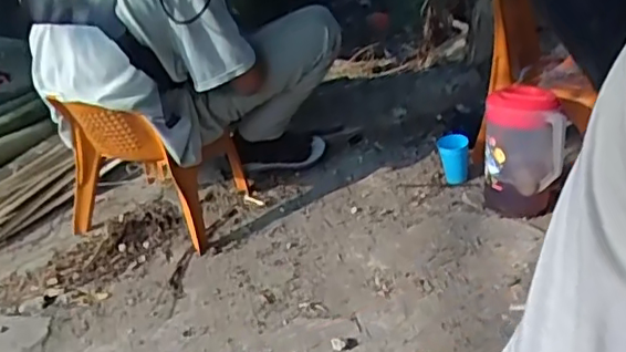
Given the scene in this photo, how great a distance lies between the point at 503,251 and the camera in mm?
1393

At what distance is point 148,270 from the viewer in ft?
4.810

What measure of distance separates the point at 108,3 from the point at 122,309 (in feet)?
2.028

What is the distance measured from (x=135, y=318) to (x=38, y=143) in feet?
3.476

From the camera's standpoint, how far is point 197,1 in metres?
1.257

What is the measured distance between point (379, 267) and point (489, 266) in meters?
0.228

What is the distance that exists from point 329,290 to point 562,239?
1068 mm

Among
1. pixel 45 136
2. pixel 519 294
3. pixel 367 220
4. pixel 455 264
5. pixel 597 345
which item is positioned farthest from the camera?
pixel 45 136

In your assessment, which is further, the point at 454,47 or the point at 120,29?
the point at 454,47

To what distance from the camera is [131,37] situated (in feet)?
4.191

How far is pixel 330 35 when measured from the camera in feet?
4.754

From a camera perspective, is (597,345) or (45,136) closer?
(597,345)

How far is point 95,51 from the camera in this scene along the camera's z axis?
1.271m

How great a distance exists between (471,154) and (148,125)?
837 millimetres

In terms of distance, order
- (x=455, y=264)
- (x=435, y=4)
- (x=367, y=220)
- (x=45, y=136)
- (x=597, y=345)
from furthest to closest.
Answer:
(x=435, y=4)
(x=45, y=136)
(x=367, y=220)
(x=455, y=264)
(x=597, y=345)

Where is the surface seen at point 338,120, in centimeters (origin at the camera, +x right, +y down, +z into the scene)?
(7.6, -16.4, 190.9)

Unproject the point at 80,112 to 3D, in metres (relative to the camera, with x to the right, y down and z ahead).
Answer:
(-0.504, -0.138, 1.410)

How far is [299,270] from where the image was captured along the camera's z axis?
56.08 inches

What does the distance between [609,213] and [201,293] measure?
3.862ft

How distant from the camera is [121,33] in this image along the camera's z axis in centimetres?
126.5

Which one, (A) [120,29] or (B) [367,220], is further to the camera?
(B) [367,220]

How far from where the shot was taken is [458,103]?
1977 mm

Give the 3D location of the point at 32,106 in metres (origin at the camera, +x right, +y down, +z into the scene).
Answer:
(-0.990, -0.244, 2.300)
